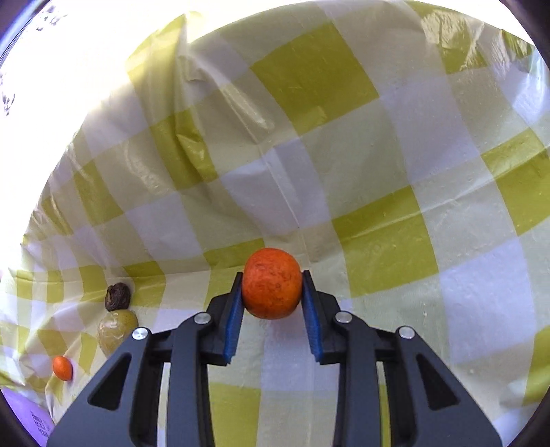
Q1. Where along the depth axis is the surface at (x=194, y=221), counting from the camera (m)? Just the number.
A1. 0.157

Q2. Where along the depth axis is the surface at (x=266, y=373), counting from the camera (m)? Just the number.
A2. 0.111

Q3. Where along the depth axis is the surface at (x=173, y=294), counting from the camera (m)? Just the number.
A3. 0.182

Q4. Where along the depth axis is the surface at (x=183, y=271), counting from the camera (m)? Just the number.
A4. 0.183

